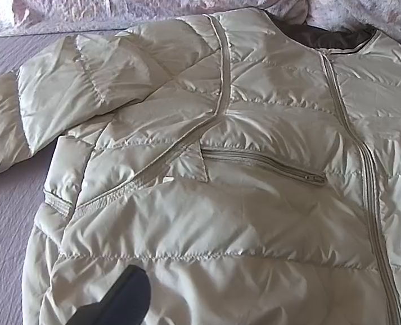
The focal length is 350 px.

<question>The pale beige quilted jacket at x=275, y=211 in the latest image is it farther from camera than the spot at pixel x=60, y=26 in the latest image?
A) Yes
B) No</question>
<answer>B</answer>
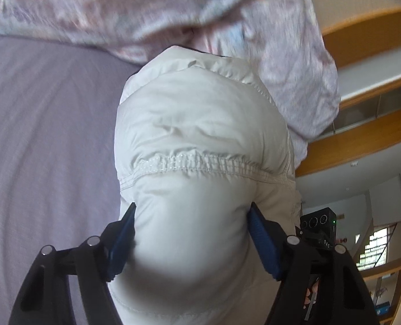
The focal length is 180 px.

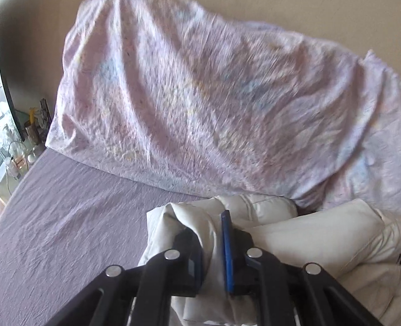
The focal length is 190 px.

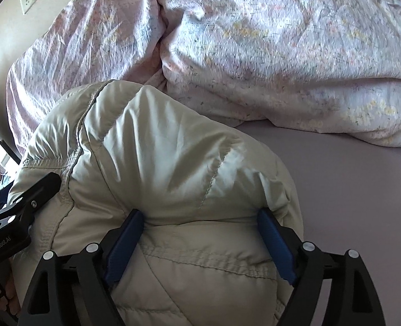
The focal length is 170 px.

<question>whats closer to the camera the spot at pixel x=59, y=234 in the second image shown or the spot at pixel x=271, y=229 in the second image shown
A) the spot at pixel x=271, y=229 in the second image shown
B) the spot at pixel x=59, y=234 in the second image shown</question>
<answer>A</answer>
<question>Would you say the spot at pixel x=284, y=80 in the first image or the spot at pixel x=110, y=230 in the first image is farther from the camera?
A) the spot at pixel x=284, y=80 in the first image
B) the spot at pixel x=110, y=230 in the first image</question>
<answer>A</answer>
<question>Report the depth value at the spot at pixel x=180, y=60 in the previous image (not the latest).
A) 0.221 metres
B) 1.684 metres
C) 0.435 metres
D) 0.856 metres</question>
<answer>A</answer>
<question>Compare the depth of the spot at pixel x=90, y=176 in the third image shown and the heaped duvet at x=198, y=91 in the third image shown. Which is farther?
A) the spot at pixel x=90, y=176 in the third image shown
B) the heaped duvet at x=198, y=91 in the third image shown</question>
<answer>A</answer>
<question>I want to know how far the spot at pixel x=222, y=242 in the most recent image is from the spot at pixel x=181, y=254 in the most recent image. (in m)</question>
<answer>0.024 metres</answer>
